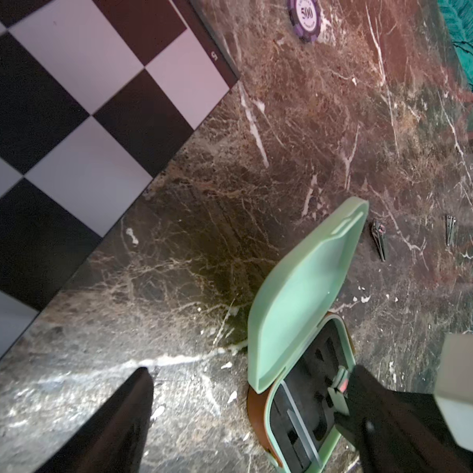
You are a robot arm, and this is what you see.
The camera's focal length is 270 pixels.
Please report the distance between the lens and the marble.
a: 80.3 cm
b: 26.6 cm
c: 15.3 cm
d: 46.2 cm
b

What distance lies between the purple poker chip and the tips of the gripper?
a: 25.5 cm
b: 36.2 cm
a

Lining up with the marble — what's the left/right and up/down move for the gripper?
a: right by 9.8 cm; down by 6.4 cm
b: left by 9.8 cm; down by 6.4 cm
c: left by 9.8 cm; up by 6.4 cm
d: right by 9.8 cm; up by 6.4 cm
d

